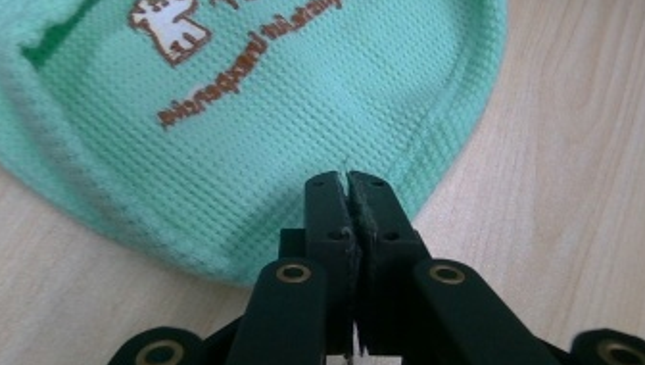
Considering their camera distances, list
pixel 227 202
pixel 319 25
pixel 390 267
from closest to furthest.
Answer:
pixel 390 267 → pixel 227 202 → pixel 319 25

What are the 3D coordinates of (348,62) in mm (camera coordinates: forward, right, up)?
(115, 7, 33)

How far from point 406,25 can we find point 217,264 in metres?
0.088

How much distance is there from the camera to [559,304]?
0.127 m

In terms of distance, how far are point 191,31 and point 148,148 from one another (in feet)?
0.108

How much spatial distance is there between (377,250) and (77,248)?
0.250ft

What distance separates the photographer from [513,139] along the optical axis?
0.139 m

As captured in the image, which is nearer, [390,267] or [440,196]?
[390,267]

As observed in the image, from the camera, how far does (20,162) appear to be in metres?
0.088

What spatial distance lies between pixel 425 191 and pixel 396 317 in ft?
0.132

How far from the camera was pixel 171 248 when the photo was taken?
0.089m

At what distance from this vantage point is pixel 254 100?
10.3 centimetres

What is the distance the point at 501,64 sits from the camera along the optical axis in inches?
5.80

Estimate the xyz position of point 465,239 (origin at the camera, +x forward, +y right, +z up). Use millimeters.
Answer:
(126, 42, -17)

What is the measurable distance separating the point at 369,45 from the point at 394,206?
0.189 feet

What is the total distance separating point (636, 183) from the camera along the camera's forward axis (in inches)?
5.77

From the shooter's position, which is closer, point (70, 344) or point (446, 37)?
point (70, 344)

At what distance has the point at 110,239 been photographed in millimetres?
97

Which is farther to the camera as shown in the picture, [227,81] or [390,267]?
[227,81]

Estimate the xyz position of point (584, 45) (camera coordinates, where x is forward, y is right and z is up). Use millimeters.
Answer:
(159, 98, 52)

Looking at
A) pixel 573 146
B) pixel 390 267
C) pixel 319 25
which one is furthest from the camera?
pixel 573 146

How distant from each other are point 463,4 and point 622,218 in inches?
3.47

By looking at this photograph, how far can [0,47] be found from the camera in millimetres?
90
